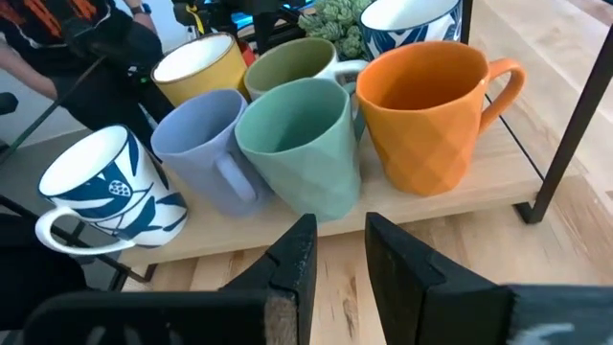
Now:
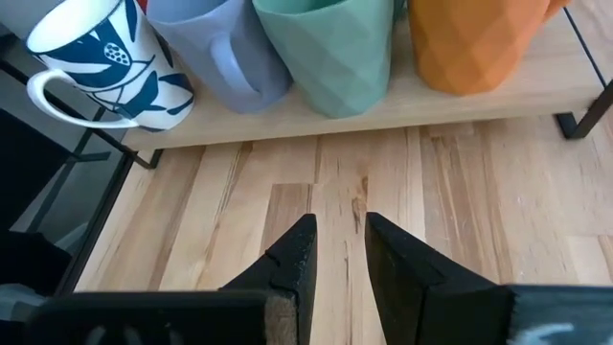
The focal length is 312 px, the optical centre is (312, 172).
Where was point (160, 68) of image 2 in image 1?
[157, 193]
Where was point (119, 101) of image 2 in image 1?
[119, 226]
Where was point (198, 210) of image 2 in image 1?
hidden
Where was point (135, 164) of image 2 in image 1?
[129, 279]
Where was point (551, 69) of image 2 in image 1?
[497, 167]
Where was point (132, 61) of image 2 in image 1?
[133, 192]
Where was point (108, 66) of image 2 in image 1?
[111, 199]
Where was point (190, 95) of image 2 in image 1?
[184, 211]
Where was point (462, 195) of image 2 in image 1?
hidden
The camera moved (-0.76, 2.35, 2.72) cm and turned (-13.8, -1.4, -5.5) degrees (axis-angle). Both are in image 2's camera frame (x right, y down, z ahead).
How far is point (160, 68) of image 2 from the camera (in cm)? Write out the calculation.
In image 1: (157, 193)
Lens distortion: small
With the camera's turn undone = (157, 193) rotated by (13.8, 1.4, 5.5) degrees = (166, 103)
Shift in y = 103 - 68 = 35 px
Pixels from centre = 103 - 172 = -69 px
Depth = (focal length * move down - pixels from centre * move ahead) / shift = (312 * 2.35 - (-69) * 2.72) / 35 = (733.2 - (-187.68)) / 35 = 920.88 / 35 = 26.3 cm
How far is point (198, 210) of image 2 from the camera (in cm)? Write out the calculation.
In image 1: hidden, so can't triangulate
Estimated depth ≈ 30.0 cm
